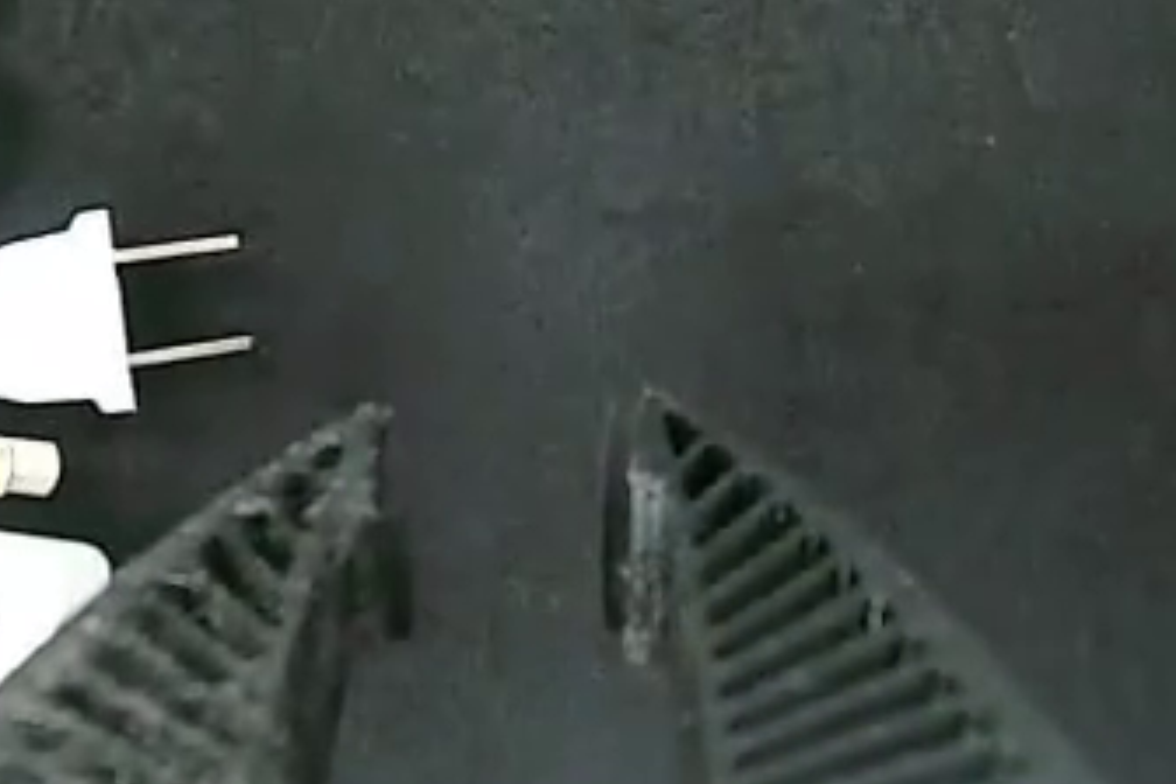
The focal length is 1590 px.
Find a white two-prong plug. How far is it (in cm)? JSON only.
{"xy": [29, 327], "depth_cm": 18.1}
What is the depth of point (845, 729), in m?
0.095
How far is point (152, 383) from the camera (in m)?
0.195
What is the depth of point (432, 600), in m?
0.192
